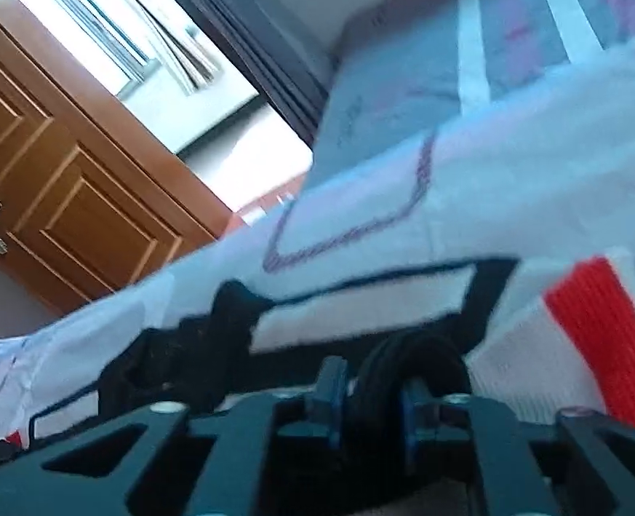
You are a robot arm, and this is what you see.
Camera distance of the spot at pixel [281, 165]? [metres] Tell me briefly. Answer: Depth: 2.47 m.
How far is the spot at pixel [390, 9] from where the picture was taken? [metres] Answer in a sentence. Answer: It's about 1.42 m away.
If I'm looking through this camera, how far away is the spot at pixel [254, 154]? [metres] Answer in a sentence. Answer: That's 2.81 m.
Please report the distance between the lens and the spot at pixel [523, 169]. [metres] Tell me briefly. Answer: 0.21 m or so.
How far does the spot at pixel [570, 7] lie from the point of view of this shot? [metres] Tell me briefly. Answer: About 0.82 m.
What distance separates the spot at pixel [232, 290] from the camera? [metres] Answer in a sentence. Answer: It's roughly 0.30 m from the lens.
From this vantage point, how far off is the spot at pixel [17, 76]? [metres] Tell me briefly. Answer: 1.84 m or so.
